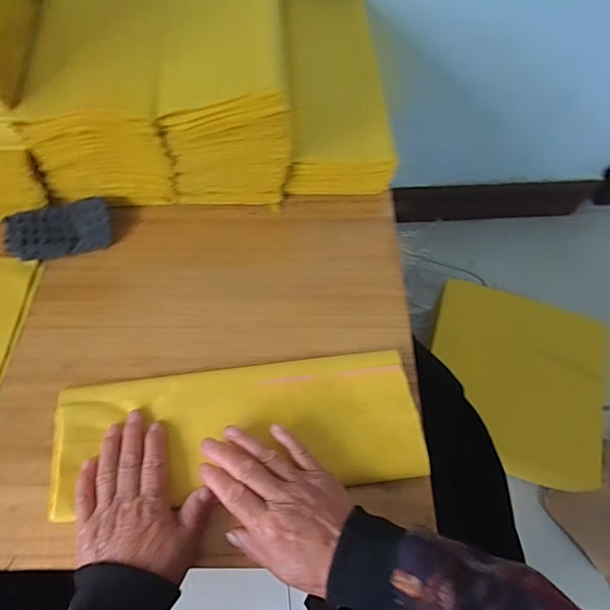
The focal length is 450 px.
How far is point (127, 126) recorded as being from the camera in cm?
41.9

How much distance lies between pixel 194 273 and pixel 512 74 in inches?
41.88

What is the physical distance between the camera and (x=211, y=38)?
45.8 centimetres

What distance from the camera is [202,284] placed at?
0.47 metres

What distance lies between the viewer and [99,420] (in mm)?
389

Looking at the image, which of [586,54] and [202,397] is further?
[586,54]

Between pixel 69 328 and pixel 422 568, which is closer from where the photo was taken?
pixel 422 568

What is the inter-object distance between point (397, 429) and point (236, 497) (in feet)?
0.50

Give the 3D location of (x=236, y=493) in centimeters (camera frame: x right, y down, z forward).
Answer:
(-5.3, 14.6, 33.6)

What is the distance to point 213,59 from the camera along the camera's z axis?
17.52 inches

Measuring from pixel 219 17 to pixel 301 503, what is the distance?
468 mm

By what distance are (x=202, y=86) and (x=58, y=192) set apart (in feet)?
0.66

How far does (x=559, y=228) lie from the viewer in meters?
1.22

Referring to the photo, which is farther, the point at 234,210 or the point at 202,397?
the point at 234,210

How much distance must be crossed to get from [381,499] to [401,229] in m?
0.82

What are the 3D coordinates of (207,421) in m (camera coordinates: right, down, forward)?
(-0.089, 0.106, 0.397)

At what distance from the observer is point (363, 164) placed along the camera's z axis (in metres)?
0.52

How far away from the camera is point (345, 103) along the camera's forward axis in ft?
1.73

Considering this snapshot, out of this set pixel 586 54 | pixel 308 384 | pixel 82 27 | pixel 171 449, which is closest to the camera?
pixel 171 449

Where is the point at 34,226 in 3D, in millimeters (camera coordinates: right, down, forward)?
(-287, -82, 464)

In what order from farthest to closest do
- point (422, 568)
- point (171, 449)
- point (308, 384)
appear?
point (308, 384)
point (171, 449)
point (422, 568)

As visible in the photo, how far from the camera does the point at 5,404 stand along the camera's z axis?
39.5 cm

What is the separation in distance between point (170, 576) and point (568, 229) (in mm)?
1263
